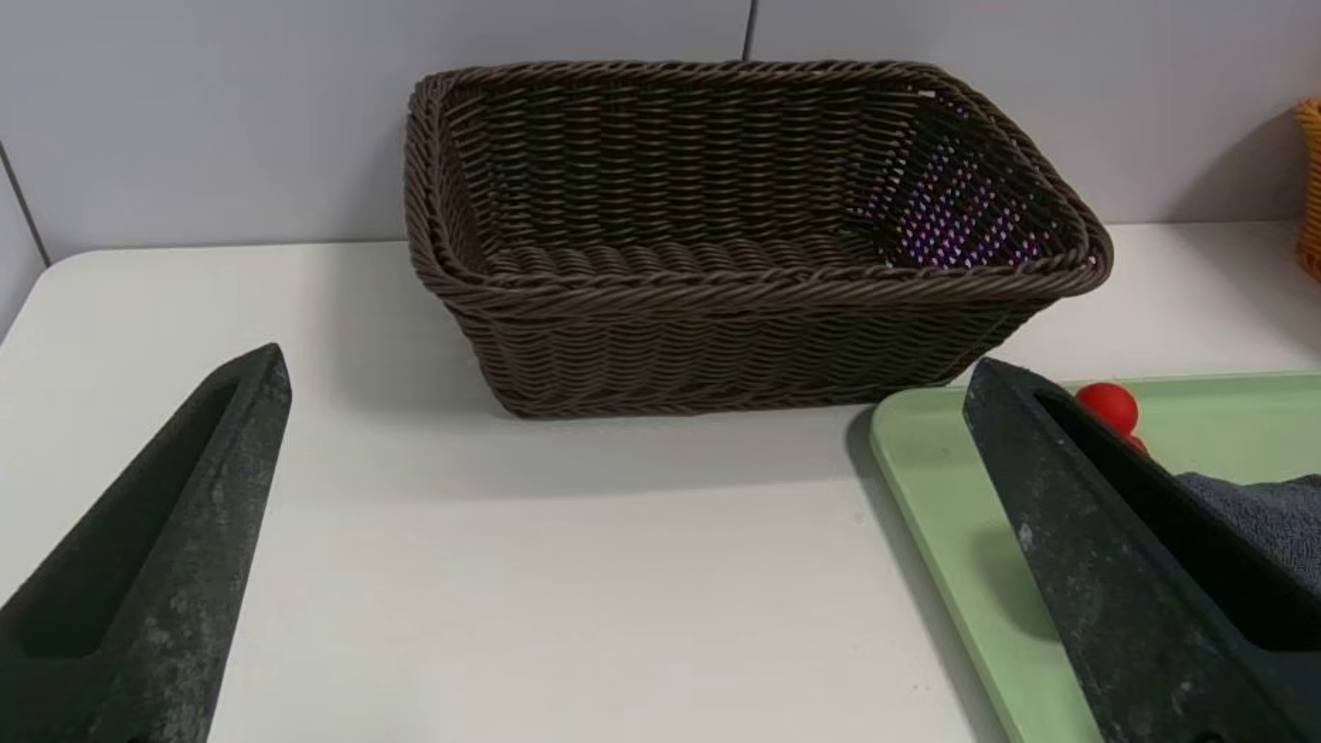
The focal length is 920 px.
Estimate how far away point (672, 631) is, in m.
0.35
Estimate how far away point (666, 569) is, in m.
0.37
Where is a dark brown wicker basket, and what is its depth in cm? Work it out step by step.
Position in the image: (756, 345)
Edges: (408, 245), (1102, 224)
Size in pixels = sqrt((1102 - 408)^2 + (245 - 224)^2) = 694 px
Physical size: about 29.5 cm
Depth = focal length * physical size / size in pixels = 920 * 29.5 / 694 = 39.1 cm
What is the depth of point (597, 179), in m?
0.51
